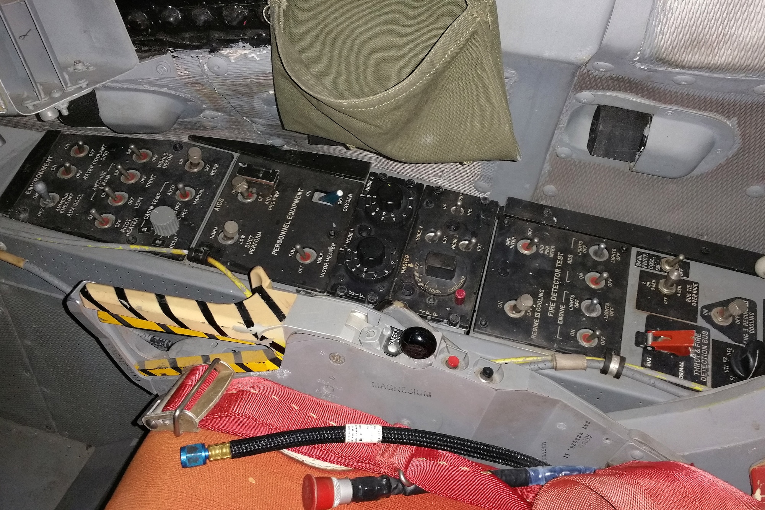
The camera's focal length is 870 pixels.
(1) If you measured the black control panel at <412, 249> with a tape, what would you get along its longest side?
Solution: Best guess, 79.4 cm.
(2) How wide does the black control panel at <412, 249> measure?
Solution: 12.2 cm
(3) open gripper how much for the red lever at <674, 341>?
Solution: Maybe 2.2 cm.
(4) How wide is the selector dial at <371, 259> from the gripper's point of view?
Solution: It's about 5.3 cm across.
